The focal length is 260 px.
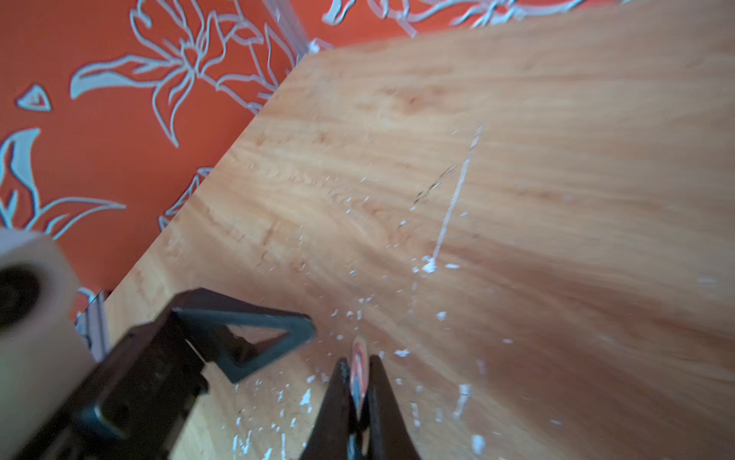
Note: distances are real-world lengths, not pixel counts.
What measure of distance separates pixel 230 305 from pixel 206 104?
611 millimetres

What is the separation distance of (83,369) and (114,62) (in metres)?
0.595

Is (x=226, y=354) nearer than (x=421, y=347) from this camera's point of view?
Yes

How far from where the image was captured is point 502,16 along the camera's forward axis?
398 mm

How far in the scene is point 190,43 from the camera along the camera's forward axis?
55.2cm

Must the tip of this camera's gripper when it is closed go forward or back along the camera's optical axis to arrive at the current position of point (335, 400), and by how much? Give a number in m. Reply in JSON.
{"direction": "back", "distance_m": 0.023}

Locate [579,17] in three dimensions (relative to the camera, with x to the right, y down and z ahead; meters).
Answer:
(0.270, -0.233, 0.314)

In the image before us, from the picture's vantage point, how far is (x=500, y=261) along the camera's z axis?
0.723 ft

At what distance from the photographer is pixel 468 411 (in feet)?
0.598

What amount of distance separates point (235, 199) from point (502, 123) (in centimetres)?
44.1

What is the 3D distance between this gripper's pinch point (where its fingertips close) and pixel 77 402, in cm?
12.6

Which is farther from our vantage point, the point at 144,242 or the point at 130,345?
the point at 144,242

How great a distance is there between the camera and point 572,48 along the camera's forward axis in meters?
0.295

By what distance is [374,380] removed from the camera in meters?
0.078

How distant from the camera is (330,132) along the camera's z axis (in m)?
0.446

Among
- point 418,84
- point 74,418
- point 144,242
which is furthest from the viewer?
point 144,242

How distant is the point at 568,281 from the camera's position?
19.2 cm

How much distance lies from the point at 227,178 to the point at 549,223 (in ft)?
1.816

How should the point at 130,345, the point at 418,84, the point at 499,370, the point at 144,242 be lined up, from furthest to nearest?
1. the point at 144,242
2. the point at 418,84
3. the point at 499,370
4. the point at 130,345

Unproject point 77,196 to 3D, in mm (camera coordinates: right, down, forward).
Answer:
(-540, -44, 495)

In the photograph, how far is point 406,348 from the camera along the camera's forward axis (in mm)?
222

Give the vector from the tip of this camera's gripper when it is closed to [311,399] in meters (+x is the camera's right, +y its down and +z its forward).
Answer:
(-0.042, 0.103, 0.143)

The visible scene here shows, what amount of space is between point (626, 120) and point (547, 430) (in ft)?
0.815

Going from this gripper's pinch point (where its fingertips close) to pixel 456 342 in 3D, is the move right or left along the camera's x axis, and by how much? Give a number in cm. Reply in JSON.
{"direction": "right", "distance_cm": 7.9}

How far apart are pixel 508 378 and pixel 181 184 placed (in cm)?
70.4

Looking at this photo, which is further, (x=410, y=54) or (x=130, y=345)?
(x=410, y=54)

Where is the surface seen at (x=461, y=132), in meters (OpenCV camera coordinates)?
(0.124, -0.101, 0.311)
